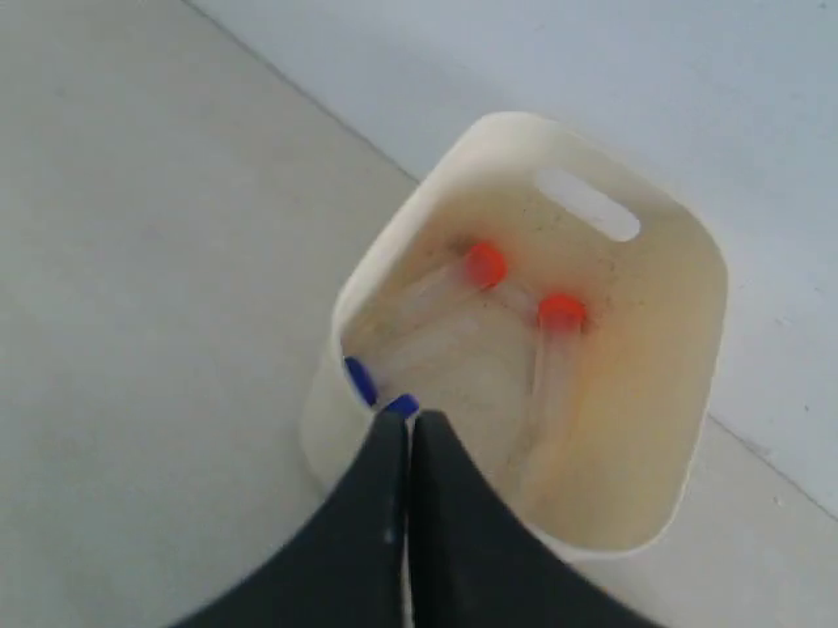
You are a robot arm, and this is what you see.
Estimate the orange-red cap at pixel (x=485, y=261)'s real width, not how big it looks in the image. Report lengths in mm. Just the number.

31

Give me the range from the camera to the orange-red cap at pixel (x=485, y=261). Report lengths in mm. Just the number.

489

